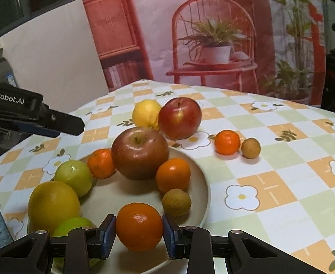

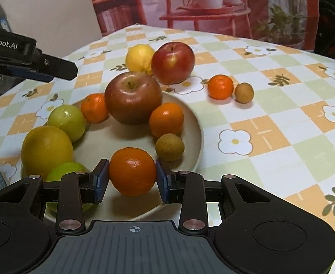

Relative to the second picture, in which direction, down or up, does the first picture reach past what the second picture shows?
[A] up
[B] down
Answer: A
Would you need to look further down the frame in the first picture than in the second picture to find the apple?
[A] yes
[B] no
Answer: A
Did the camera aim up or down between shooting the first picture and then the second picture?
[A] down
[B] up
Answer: A
